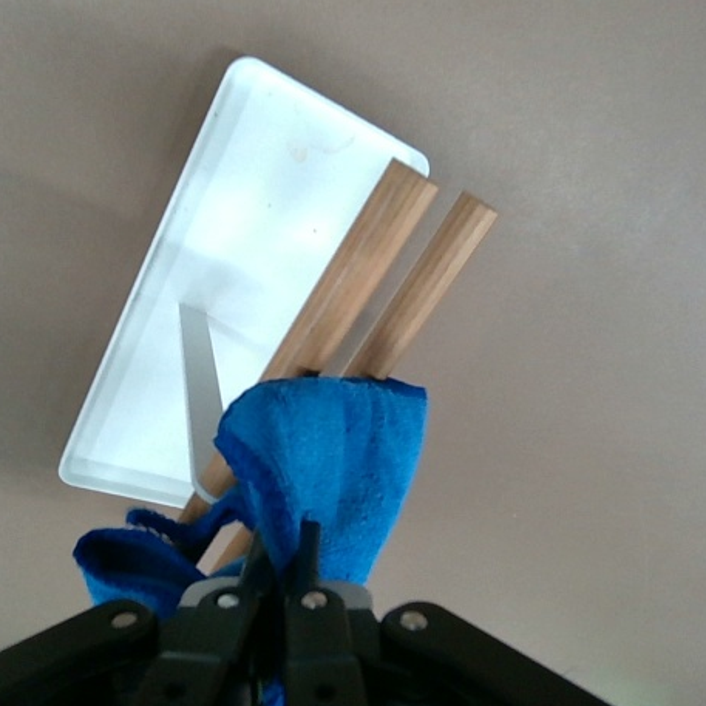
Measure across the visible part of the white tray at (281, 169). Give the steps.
Actual size: about 24.2 cm
Edges: (114, 493), (336, 105)
Size in pixels = sqrt((336 - 114)^2 + (493 - 105)^2) = 447 px
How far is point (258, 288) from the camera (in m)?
0.31
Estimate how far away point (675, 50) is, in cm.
30.4
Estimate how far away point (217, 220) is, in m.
0.28
